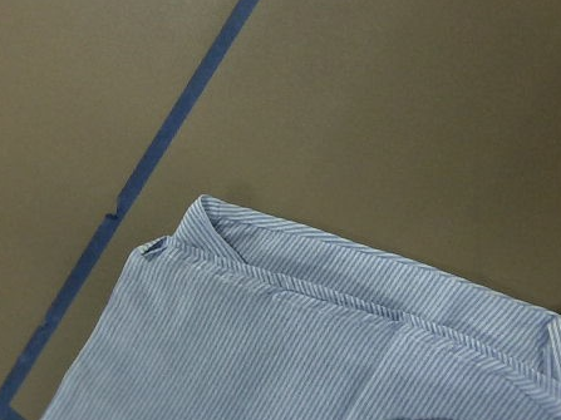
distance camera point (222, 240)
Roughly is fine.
0.30 m

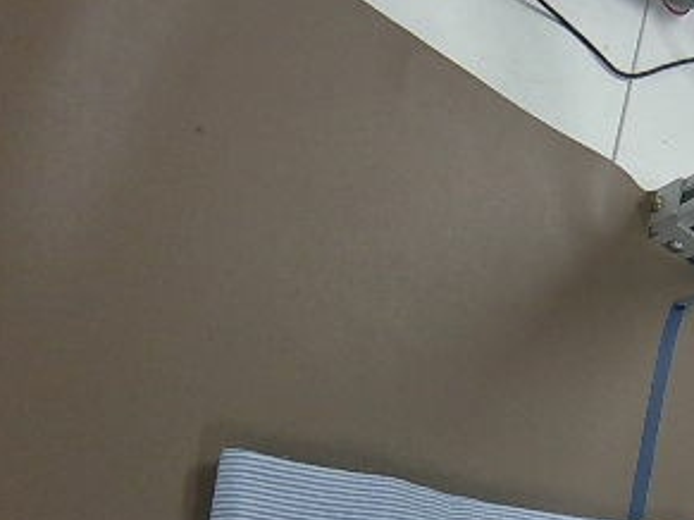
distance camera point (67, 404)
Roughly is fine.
0.44 m

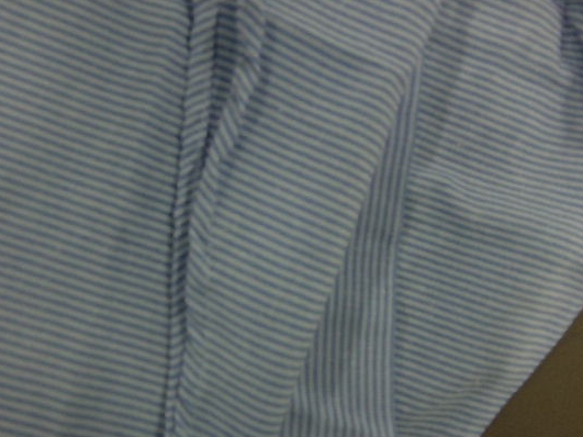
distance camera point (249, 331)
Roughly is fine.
0.14 m

